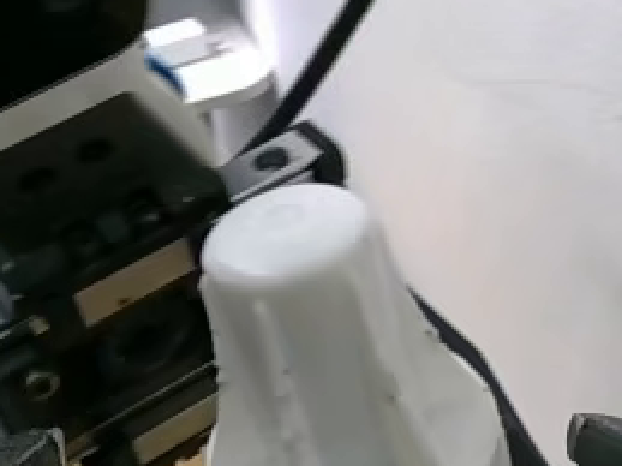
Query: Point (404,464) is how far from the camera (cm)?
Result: It's roughly 8.0 cm from the lens.
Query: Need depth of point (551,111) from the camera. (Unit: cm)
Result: The camera is 28.8 cm from point (551,111).
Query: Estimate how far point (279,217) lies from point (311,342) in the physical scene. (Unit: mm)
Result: 13 mm
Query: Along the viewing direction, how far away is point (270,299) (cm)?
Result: The depth is 7.9 cm.
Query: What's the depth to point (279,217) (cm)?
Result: Looks like 8.6 cm.
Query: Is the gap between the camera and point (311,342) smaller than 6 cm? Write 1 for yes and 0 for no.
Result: 0
